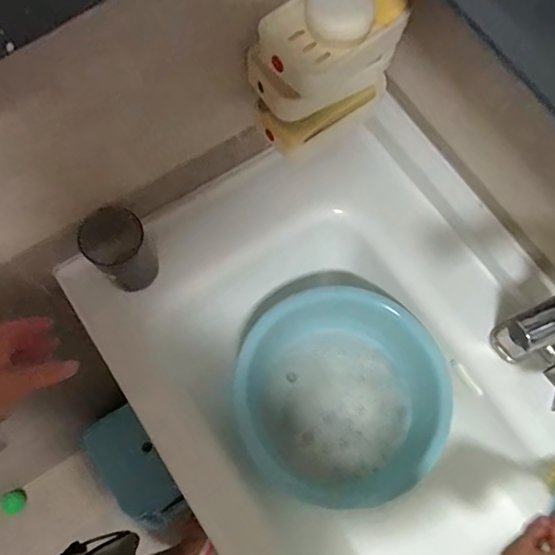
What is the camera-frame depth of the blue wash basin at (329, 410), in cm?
66.5
